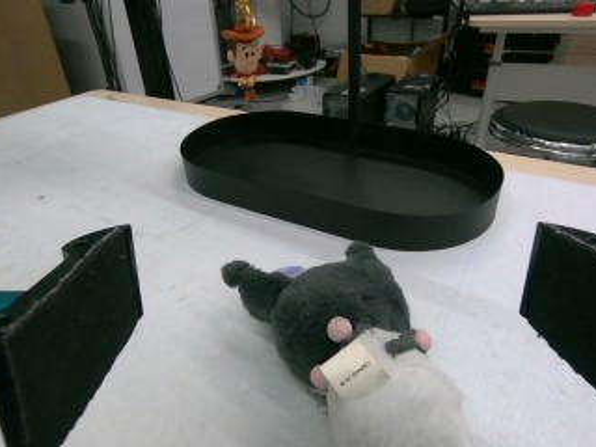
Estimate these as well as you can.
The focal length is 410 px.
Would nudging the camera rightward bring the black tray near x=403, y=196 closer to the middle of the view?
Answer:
yes
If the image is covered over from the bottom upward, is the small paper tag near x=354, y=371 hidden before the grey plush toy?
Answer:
yes
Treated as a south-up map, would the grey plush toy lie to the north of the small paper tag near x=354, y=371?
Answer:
no
